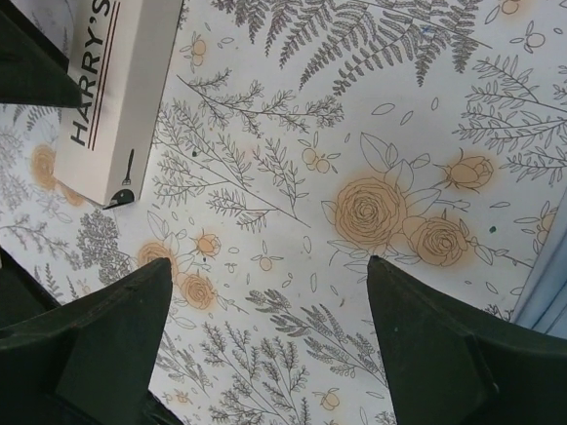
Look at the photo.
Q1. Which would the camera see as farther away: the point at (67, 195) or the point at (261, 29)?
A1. The point at (67, 195).

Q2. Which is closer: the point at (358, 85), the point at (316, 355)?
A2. Should be the point at (358, 85).

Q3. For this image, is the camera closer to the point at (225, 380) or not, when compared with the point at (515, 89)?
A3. No.

